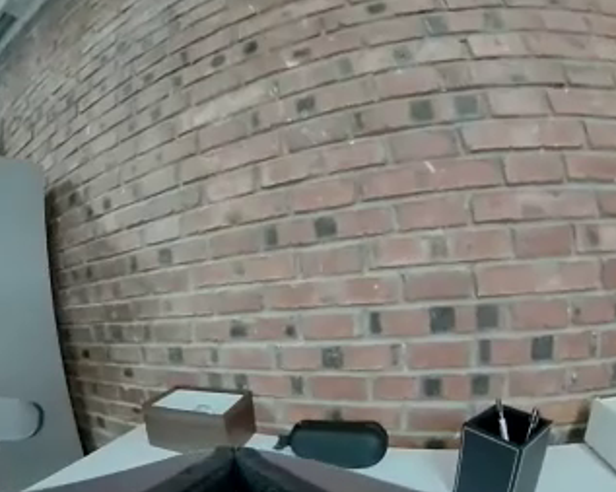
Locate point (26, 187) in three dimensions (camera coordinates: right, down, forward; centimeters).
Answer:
(-76.1, -20.7, 59.3)

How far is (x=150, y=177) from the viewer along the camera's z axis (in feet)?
2.096

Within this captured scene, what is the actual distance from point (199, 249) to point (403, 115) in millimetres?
469

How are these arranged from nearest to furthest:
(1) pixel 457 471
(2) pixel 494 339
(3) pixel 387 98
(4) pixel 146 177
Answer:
1. (1) pixel 457 471
2. (2) pixel 494 339
3. (3) pixel 387 98
4. (4) pixel 146 177

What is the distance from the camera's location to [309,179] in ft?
1.820

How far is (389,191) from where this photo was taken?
52.1 centimetres

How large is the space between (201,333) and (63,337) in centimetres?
56.8

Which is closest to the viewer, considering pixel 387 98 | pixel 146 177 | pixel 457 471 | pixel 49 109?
pixel 457 471

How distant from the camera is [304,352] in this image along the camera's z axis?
1.744 feet

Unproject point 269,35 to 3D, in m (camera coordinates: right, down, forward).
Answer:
(-0.062, -0.456, 0.589)

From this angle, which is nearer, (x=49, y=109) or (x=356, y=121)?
(x=356, y=121)

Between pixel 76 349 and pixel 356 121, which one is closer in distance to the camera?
pixel 356 121

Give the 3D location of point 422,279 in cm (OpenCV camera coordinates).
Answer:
(19.5, 5.1, 50.0)

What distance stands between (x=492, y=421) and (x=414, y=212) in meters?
0.339

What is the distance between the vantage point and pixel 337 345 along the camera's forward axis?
1.707ft

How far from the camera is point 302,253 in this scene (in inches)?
21.52

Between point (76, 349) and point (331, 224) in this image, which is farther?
point (76, 349)

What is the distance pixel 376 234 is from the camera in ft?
1.713

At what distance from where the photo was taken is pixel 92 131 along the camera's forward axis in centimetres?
70.2

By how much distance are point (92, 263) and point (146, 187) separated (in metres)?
0.282

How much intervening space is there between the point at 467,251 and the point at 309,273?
0.271 metres

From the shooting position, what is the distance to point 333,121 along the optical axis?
549mm

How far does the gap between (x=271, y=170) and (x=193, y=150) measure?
0.193m
